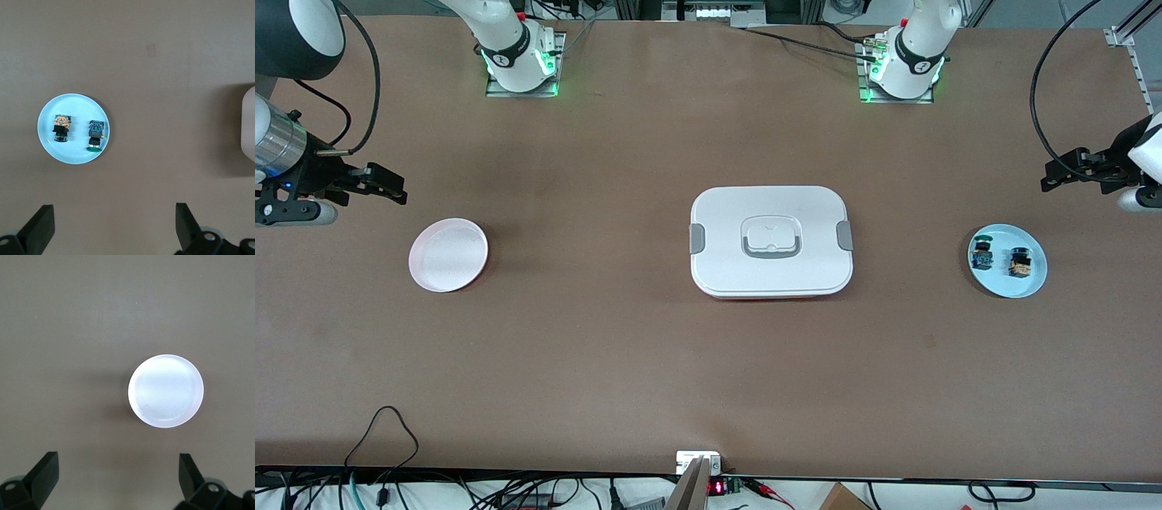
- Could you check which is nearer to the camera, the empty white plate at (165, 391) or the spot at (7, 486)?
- the spot at (7, 486)
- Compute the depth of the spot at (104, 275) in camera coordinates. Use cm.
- approximately 47.7cm
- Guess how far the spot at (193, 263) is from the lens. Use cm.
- approximately 46.6cm
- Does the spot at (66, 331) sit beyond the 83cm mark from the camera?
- no
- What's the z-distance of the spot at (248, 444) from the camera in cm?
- approximately 53.8cm
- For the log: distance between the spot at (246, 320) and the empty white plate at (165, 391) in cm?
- approximately 26.0cm
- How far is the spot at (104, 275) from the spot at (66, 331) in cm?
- approximately 15.7cm
